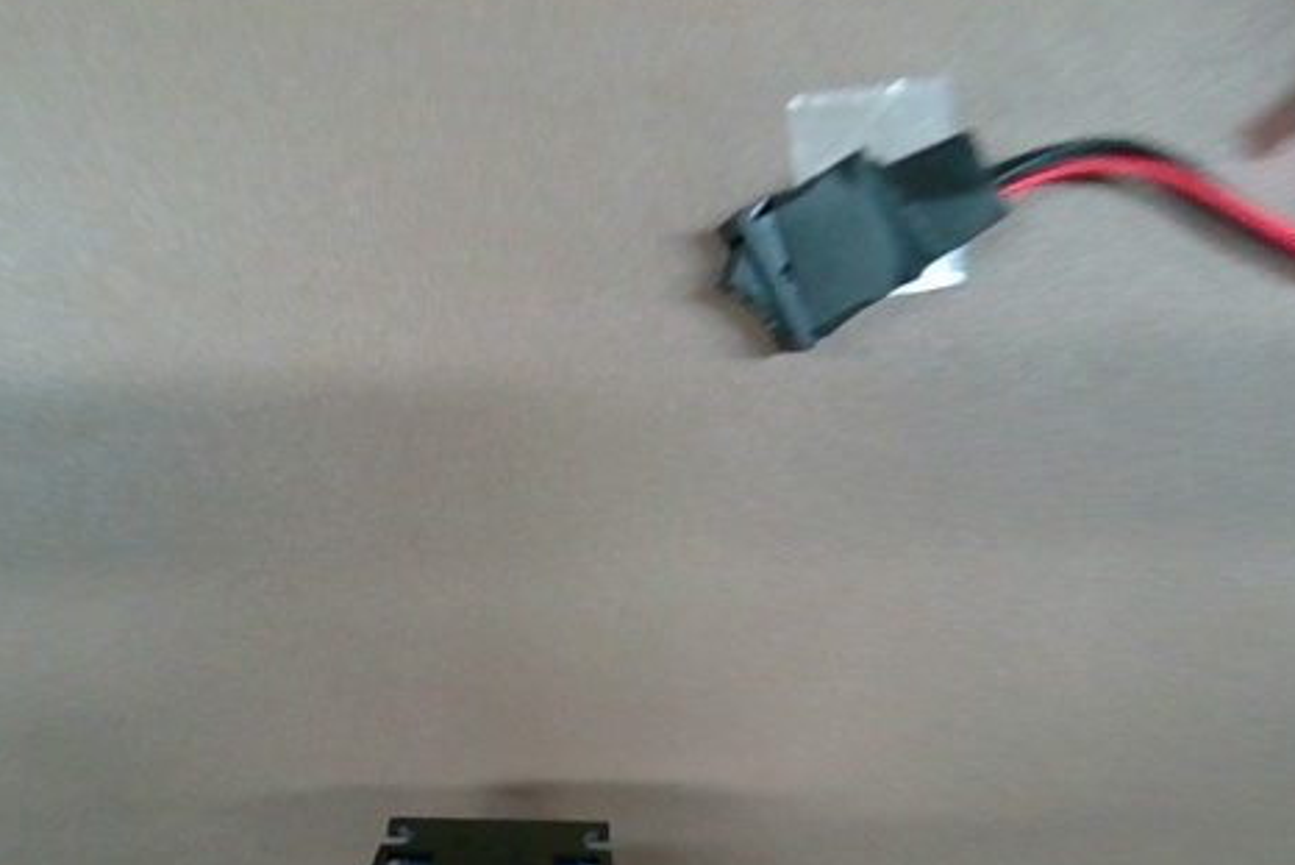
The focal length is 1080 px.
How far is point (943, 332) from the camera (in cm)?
16.1
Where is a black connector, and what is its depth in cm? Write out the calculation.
Location: (821, 248)
Edges: (746, 299), (973, 149)
Size in the image = sqrt((973 - 746)^2 + (299 - 149)^2) = 272 px
True size ≈ 3.8 cm
Distance = focal length * true size / size in the image = 1080 * 3.8 / 272 = 15.1 cm
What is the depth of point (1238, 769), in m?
0.173
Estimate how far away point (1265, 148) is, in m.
0.156
